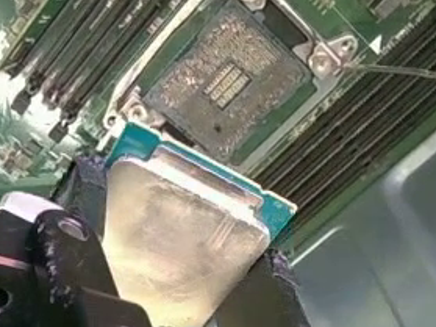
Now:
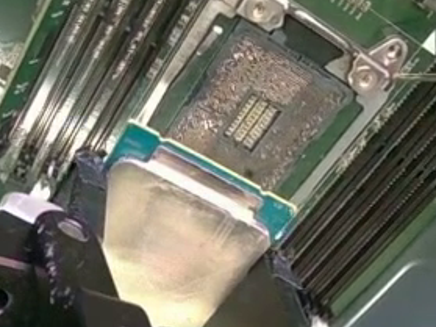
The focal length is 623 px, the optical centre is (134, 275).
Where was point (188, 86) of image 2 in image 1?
[180, 46]
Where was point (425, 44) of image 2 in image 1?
[372, 45]
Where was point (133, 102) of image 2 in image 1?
[132, 51]
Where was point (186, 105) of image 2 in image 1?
[176, 61]
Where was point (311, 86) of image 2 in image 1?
[279, 63]
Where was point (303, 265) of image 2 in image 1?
hidden
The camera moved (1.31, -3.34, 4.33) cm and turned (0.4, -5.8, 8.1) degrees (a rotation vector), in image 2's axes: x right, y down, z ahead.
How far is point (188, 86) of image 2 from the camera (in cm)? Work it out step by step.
Same point in image 1: (180, 46)
Lens distortion: small
Corrected for the turn = (180, 46) rotated by (-0.4, 5.8, -8.1) degrees = (211, 40)
Disparity in y = 40 - 86 = -46 px
Pixels from centre = 40 - 275 = -235 px
Depth = (focal length · move down - pixels from centre · move ahead) / disparity = (623 · (-3.34) - (-235) · 4.33) / (-46) = (-2080.82 - (-1017.55)) / (-46) = -1063.27 / (-46) = 23.1 cm
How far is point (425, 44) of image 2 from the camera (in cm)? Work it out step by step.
Same point in image 1: (372, 45)
Lens distortion: small
Corrected for the turn = (372, 45) rotated by (-0.4, 5.8, -8.1) degrees = (410, 3)
Disparity in y = 3 - 44 = -41 px
Pixels from centre = 3 - 275 = -272 px
Depth = (focal length · move down - pixels from centre · move ahead) / disparity = (623 · (-3.34) - (-272) · 4.33) / (-41) = (-2080.82 - (-1177.76)) / (-41) = -903.06 / (-41) = 22.0 cm
